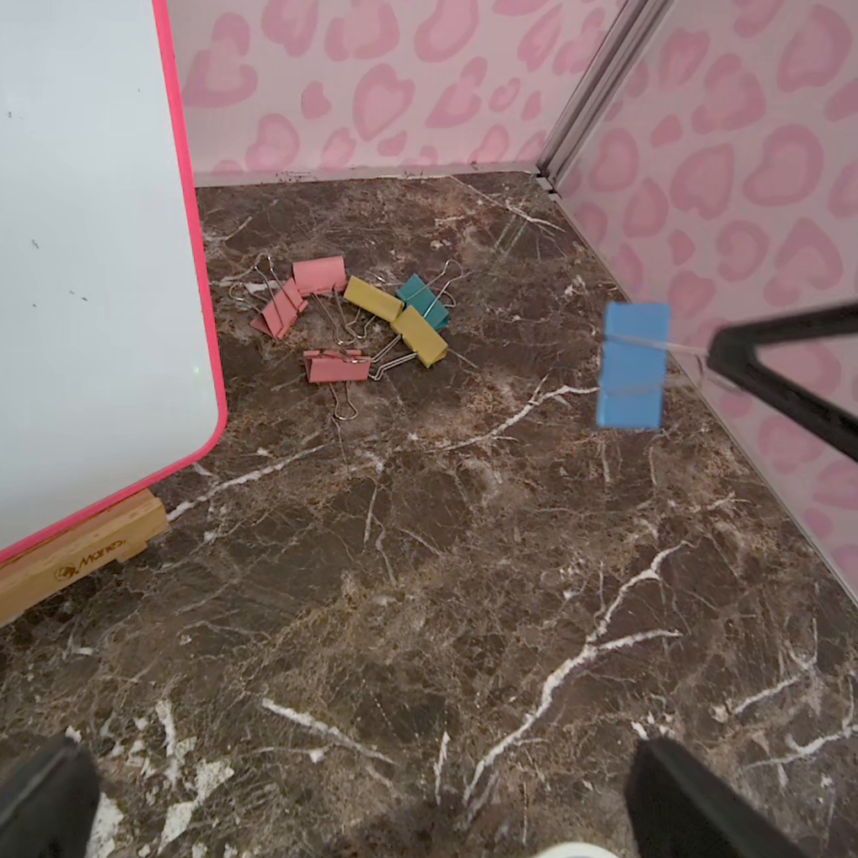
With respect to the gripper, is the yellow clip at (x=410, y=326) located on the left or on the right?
right
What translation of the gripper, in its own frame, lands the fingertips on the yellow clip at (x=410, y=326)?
Right: 4.2 centimetres / down: 4.8 centimetres / forward: 42.1 centimetres
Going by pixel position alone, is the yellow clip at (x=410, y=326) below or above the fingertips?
Above
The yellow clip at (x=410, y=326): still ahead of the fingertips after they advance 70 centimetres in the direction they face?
No
